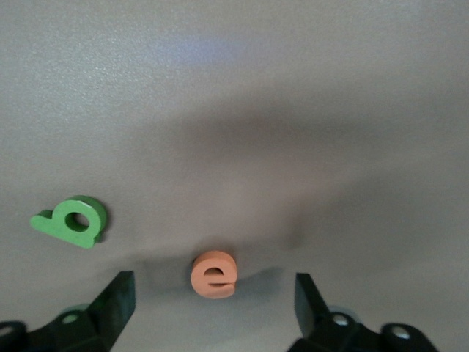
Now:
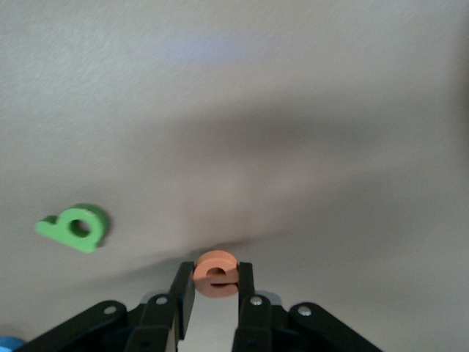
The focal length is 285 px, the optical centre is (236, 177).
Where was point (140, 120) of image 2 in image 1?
[137, 104]
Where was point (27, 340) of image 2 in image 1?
hidden
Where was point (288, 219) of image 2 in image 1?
[299, 206]
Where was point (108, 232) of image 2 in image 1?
[107, 225]
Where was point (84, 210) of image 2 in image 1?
[81, 201]
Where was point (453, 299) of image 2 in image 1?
out of view
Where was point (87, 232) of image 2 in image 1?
[85, 225]
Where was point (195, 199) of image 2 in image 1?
[199, 187]
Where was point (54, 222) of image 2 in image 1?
[50, 216]
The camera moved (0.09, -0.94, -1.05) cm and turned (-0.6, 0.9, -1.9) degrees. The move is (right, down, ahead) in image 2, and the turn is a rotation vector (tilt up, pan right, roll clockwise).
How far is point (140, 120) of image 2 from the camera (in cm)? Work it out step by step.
In image 1: (137, 104)
Lens distortion: small
Corrected for the turn = (137, 104) rotated by (0.6, -0.9, 1.9) degrees = (134, 97)
Shift in y = 97 - 120 = -23 px
Pixels from centre = 97 - 177 = -80 px
Depth = (focal length · move down - pixels from centre · move ahead) / shift = (285 · (-0.94) - (-80) · (-1.05)) / (-23) = (-267.9 - 84) / (-23) = -351.9 / (-23) = 15.3 cm
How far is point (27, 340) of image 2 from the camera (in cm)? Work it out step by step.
In image 1: hidden, so can't triangulate
Depth ≈ 17.9 cm
